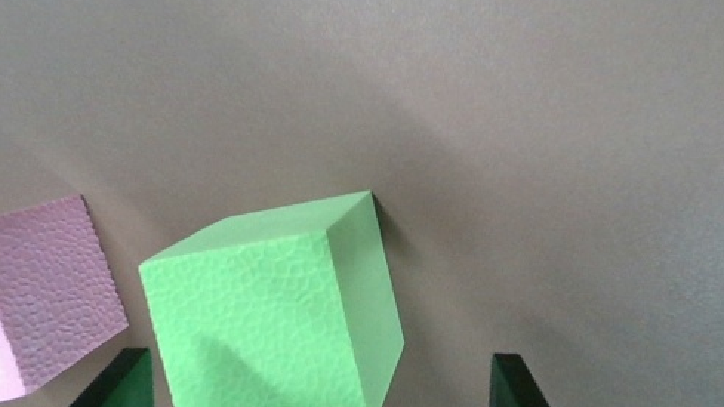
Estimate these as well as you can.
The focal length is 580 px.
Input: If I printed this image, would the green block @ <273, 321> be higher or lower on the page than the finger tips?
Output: Higher
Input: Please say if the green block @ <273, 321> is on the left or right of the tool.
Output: Left
